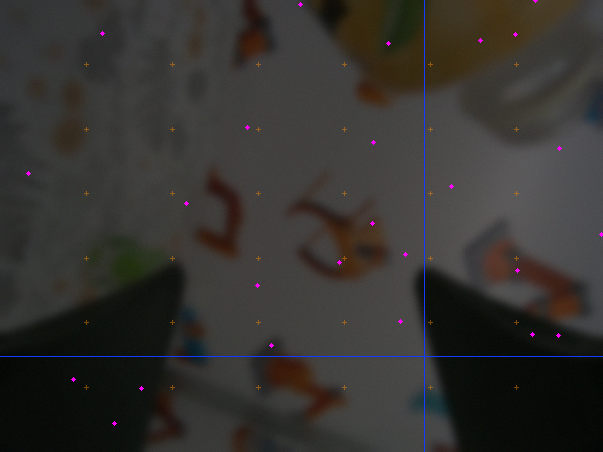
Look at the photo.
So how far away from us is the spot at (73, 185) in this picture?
Depth: 40.5 cm.
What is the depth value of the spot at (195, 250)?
76.8 cm.
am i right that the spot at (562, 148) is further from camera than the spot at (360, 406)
no
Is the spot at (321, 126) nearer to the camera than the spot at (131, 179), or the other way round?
Pretty sure it's the spot at (131, 179).
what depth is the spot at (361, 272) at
About 72.1 cm.
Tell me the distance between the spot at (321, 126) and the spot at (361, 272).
Roughly 28.9 cm in a straight line.
